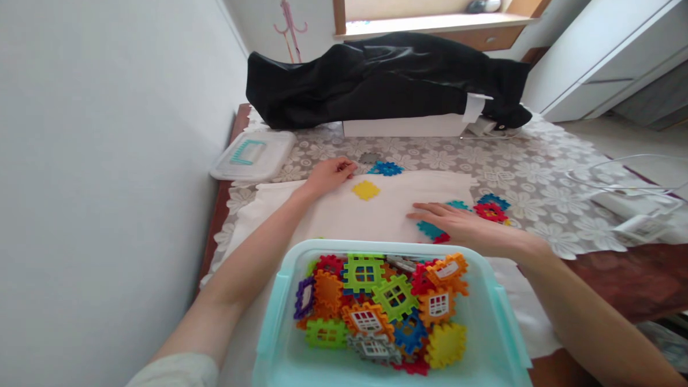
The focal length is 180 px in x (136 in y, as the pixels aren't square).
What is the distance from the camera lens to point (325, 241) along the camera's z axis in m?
0.226

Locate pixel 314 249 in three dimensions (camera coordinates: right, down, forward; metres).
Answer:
(-0.035, 0.088, 0.222)

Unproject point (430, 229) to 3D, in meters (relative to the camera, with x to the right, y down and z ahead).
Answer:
(0.169, 0.093, 0.355)

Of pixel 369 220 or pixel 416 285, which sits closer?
pixel 416 285

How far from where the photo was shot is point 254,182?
46.2 centimetres

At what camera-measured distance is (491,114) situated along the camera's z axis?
1.509 ft

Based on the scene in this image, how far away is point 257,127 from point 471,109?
2.036ft

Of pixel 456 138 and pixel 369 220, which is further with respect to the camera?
pixel 456 138

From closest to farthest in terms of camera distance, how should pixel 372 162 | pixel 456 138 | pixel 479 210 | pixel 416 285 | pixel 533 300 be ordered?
pixel 416 285 < pixel 533 300 < pixel 479 210 < pixel 372 162 < pixel 456 138

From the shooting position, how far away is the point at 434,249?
0.215m

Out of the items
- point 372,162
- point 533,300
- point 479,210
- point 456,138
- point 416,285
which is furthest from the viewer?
point 456,138

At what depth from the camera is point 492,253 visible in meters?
0.243

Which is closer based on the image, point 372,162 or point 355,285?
point 355,285

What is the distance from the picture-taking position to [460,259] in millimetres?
215

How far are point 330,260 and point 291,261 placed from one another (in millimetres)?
82

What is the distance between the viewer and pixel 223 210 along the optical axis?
16.66 inches

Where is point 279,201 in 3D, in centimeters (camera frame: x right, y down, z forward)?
(-13.7, 2.3, 39.4)

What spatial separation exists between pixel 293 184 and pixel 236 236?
0.589 ft

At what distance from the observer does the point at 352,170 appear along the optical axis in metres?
0.423

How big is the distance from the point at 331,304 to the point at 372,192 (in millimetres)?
270

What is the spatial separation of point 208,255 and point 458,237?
1.492ft

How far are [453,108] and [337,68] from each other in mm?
293

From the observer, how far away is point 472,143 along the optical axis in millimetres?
509
